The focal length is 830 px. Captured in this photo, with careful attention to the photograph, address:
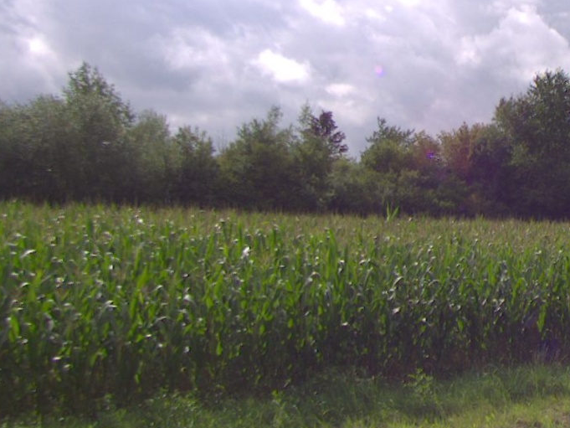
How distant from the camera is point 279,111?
218 feet

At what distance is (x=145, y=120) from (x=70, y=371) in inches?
2179

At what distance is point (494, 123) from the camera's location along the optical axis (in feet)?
214

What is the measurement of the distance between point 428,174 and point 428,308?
5292 cm

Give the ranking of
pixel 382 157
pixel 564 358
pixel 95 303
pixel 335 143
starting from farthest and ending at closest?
1. pixel 335 143
2. pixel 382 157
3. pixel 564 358
4. pixel 95 303

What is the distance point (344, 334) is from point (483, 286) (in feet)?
6.72

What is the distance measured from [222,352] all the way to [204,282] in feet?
2.98

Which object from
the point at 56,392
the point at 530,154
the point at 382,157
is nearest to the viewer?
the point at 56,392

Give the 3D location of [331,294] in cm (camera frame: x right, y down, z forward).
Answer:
(54, 87, 945)

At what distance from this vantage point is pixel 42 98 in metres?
57.0

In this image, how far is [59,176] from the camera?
57.8 meters

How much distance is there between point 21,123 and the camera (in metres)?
57.1

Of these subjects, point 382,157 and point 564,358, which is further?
point 382,157

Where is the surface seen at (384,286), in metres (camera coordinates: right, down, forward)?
(1.13, 0.80, 9.54)

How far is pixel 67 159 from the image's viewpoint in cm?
5777

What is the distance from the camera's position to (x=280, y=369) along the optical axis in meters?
9.38

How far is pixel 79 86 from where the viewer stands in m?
62.5

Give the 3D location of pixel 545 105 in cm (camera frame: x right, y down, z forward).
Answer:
(1996, -821, 6209)

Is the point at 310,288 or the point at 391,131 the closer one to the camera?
the point at 310,288

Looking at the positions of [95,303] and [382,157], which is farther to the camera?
[382,157]

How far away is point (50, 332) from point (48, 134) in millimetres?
49763

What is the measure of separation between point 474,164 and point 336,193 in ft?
39.3

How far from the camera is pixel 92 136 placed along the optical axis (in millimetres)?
57900
